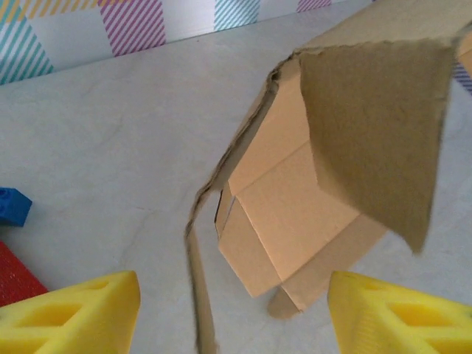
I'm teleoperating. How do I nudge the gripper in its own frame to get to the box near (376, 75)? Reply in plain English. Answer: Getting the fingertips onto the box near (376, 75) requires moving 2.6 cm right, 6.6 cm up and 1.1 cm back.
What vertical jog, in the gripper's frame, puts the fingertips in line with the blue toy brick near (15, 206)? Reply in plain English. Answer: For the arm to point straight at the blue toy brick near (15, 206), its up/down shift in the end effector's frame is 9.0 cm down.
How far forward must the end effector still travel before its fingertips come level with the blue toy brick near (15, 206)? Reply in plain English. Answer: The forward distance from the fingertips along the gripper's pointing direction to the blue toy brick near (15, 206) is 19.7 cm.
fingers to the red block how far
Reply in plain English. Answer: Measured from the fingertips, the red block is 27.4 cm away.
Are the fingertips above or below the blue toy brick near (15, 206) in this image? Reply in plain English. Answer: The fingertips appear below the blue toy brick near (15, 206) in the image.
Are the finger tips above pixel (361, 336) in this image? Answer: Yes.
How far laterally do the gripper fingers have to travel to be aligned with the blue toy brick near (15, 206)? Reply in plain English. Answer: Centering the tool tip on the blue toy brick near (15, 206) calls for a sideways translation of 23.3 cm left.
